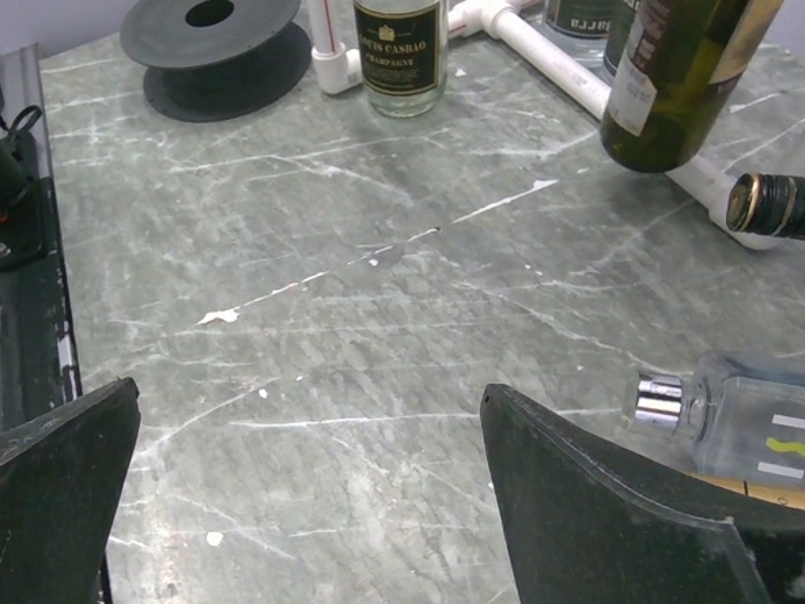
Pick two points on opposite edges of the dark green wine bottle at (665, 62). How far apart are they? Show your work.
Physical span ≈ 7.4 cm
Edge pixels: (627, 41), (728, 97)
Apparent span = √((728 − 627)² + (97 − 41)²) = 115 px
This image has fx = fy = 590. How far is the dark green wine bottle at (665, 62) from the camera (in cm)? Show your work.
Depth = focal length × physical span / apparent span = 590 × 7.4 / 115 = 38.0 cm
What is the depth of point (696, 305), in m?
0.422
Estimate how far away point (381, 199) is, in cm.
52.7
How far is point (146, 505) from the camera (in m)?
0.405
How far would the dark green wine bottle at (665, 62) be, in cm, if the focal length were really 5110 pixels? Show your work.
Depth = focal length × physical span / apparent span = 5110 × 7.4 / 115 = 328.8 cm
